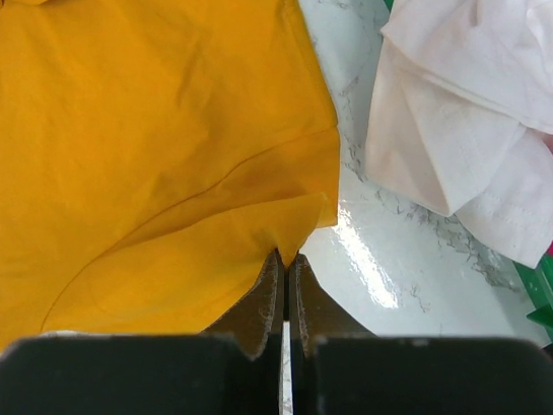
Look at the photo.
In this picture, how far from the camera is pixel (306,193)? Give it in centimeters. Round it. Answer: 24 cm
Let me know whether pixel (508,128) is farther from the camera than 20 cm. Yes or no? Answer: no
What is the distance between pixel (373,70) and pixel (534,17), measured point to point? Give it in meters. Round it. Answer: 0.09 m
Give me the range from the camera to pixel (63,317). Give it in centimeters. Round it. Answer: 24 cm
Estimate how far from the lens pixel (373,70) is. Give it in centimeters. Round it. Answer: 24 cm
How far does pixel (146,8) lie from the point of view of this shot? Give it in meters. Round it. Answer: 0.24 m
